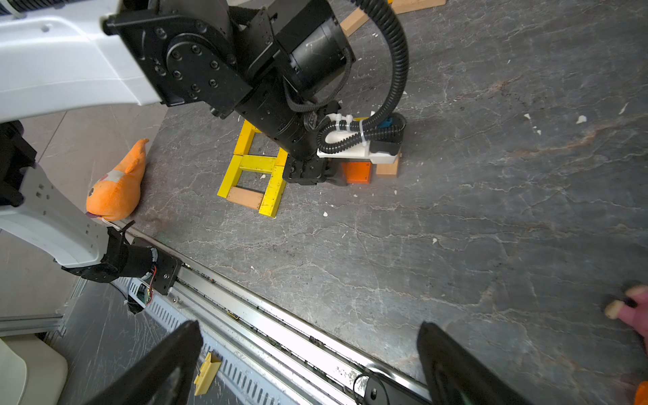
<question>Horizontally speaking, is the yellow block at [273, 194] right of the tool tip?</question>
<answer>No.</answer>
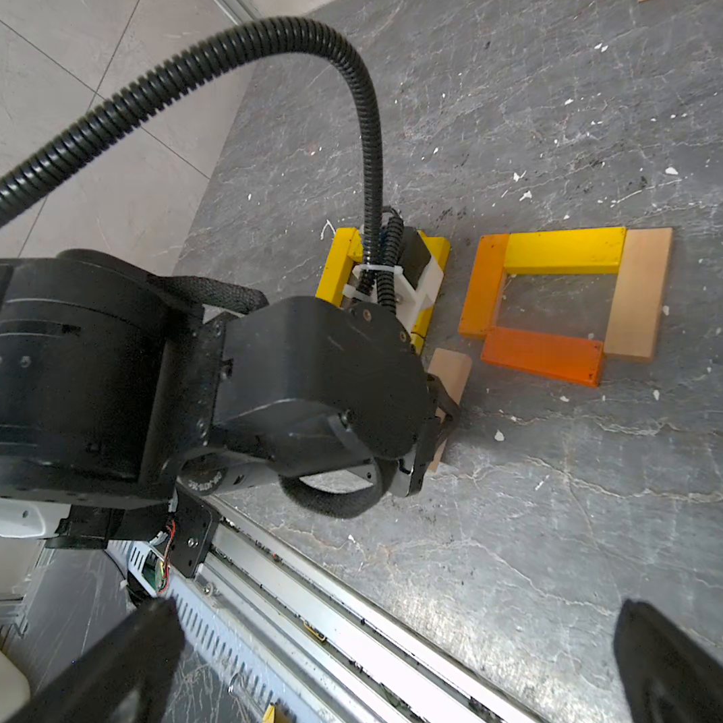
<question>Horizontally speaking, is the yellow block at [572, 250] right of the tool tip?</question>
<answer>Yes.</answer>
